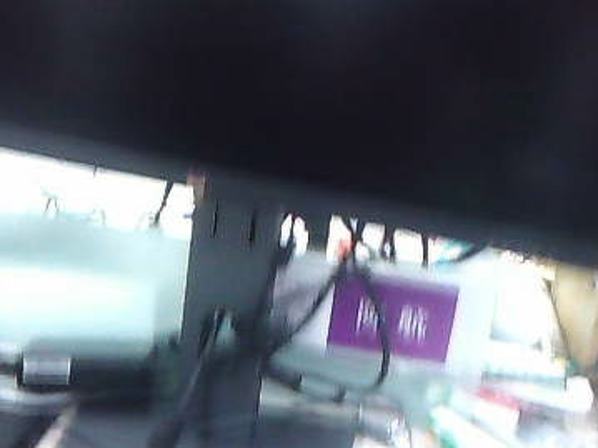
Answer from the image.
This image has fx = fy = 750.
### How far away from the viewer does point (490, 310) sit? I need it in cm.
67.7 cm

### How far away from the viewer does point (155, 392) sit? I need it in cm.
69.5 cm

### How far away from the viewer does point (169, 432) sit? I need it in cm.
62.3 cm

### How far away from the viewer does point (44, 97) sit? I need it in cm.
52.3 cm

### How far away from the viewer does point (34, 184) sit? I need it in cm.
76.1 cm

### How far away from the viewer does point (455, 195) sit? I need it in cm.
46.5 cm

